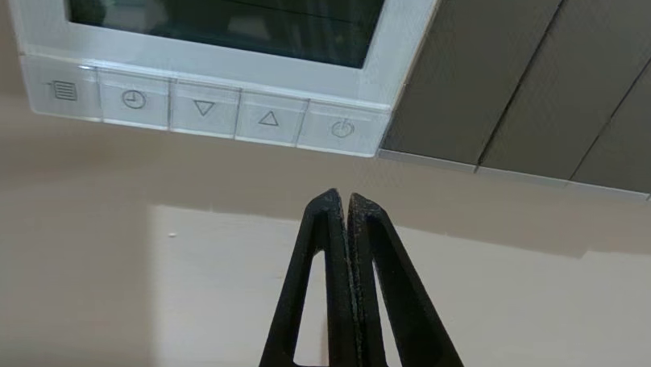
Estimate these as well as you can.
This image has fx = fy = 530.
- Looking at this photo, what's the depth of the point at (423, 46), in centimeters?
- 12.3 cm.
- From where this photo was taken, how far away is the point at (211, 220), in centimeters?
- 17.5 cm.
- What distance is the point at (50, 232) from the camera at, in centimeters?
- 17.3 cm.
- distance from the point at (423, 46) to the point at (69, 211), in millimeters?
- 121 mm.
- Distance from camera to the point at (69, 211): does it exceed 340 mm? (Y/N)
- N.
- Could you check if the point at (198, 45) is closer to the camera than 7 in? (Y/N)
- Y.
